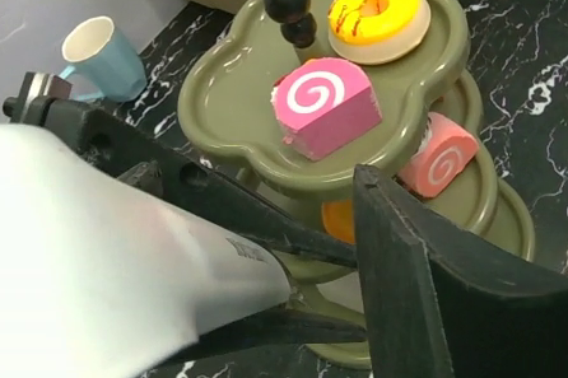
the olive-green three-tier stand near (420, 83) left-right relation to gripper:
right
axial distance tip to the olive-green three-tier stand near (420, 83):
14.3 cm
